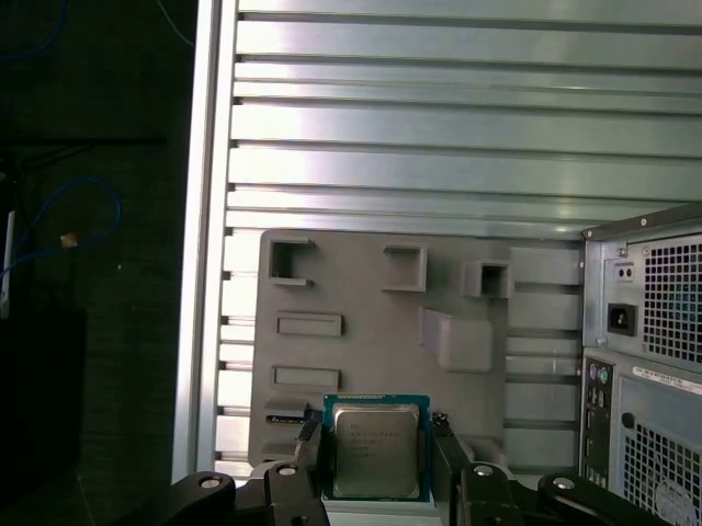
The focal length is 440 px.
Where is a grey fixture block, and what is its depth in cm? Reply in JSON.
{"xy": [459, 342], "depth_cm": 23.5}
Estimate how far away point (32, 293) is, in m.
1.25
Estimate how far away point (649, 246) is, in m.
0.31
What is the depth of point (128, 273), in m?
1.25
